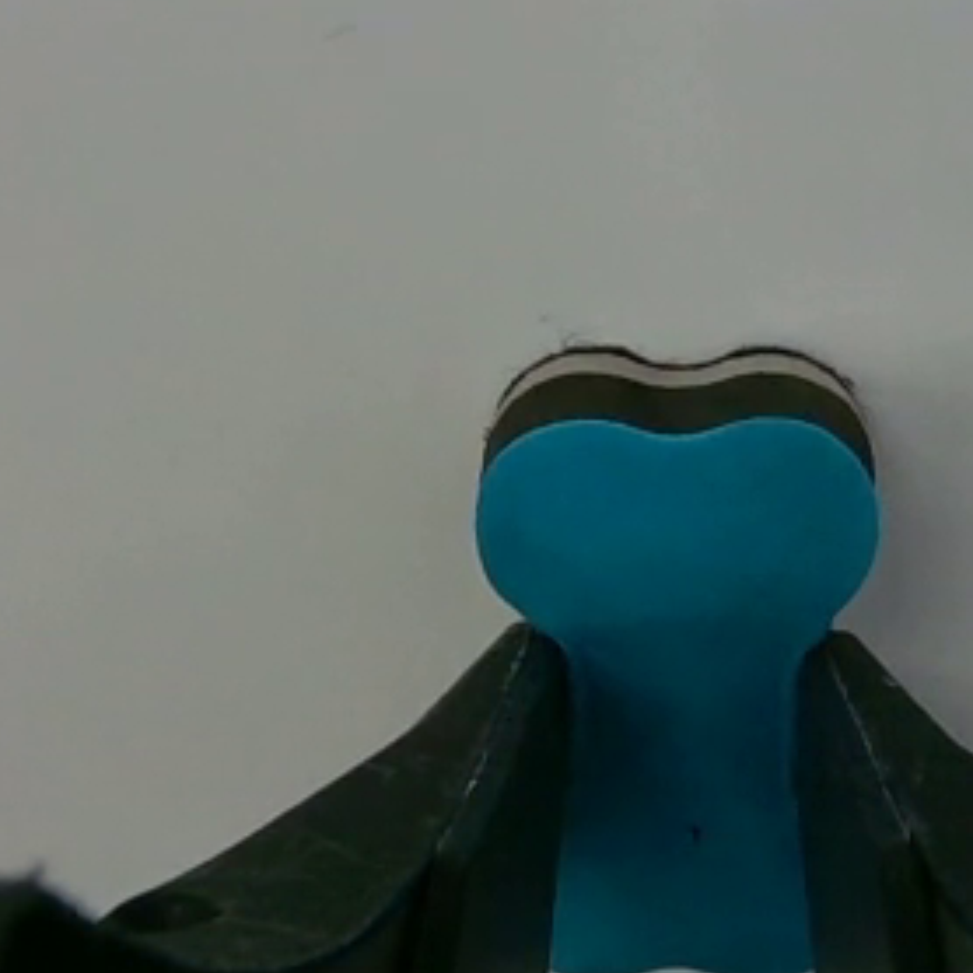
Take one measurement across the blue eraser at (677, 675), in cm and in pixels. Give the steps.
True span ≈ 6.5 cm
Edge pixels: (677, 365), (677, 967)
Span in the image = 967 - 365 = 602 px
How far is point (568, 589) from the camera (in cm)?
13.3
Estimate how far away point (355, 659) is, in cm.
16.5
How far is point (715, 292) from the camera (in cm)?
15.4
